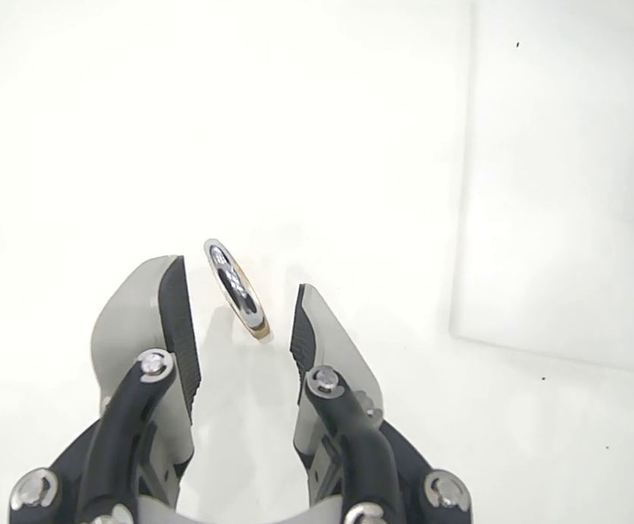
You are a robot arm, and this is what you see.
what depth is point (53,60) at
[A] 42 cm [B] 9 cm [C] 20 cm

C

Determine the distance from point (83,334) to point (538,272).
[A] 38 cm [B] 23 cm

B

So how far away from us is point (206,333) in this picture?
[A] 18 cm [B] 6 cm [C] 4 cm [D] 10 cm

A

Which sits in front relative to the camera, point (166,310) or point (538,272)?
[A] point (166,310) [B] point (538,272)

A

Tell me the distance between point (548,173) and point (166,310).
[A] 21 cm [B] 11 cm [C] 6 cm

A

